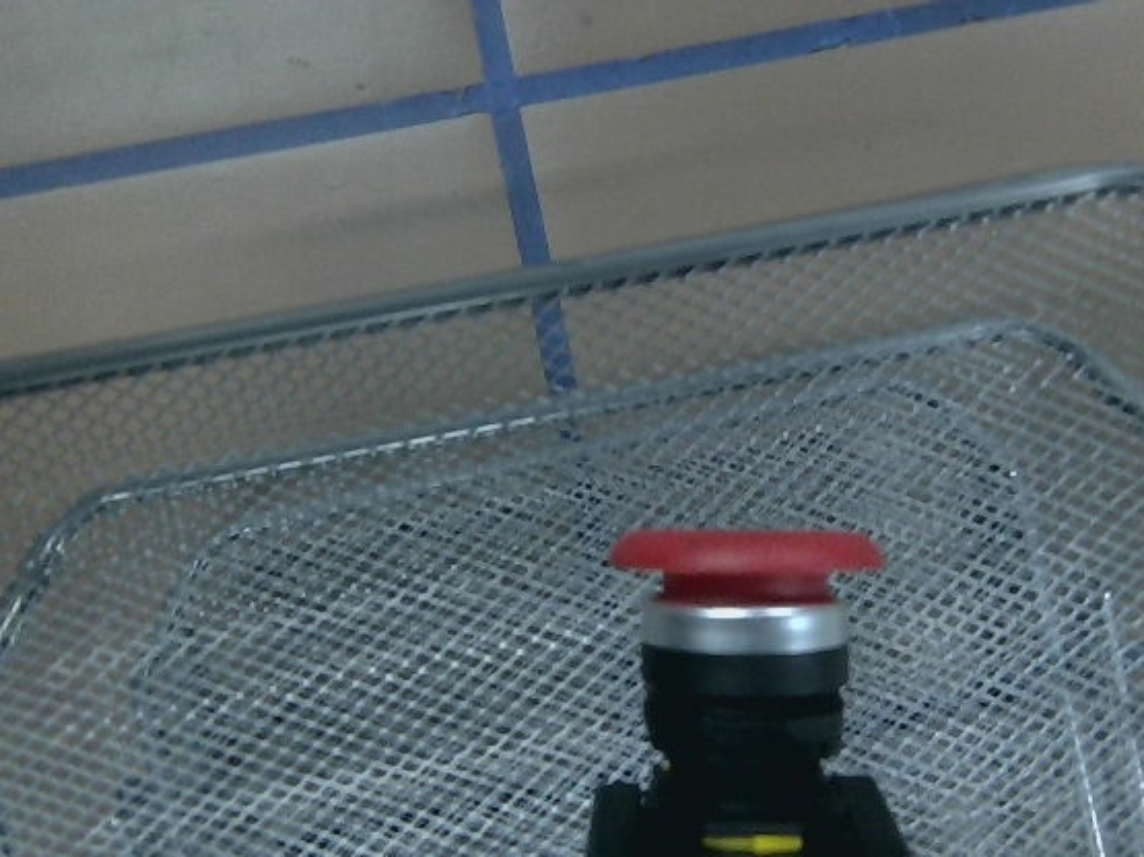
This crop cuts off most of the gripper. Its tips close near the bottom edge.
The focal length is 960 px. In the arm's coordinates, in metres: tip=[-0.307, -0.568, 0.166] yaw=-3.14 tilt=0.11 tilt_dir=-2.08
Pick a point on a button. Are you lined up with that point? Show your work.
Button: at (747, 621)
Spot straight below the gripper: (734, 839)
Gap right in the picture ≈ 0.000 m
Gap up in the picture ≈ 0.040 m
Picture right, in the arm's axes = (cos(yaw), sin(yaw)) = (cos(-3.14), sin(-3.14)) = (-1.000, -0.002)
Picture up, in the arm's axes = (-sin(yaw), cos(yaw)) = (0.002, -1.000)
Move = gap right * picture right + gap up * picture up = 0.000 * (-1.000, -0.002) + 0.040 * (0.002, -1.000) = (0.000, -0.040) m
Goal = tip + move = (-0.307, -0.568) + (0.000, -0.040) = (-0.307, -0.608) m
Distance to move = sqrt(0.000^2 + (-0.040)^2) = 0.040 m
Lined up (within 0.02 m)? 0.040 >= 0.02, so no
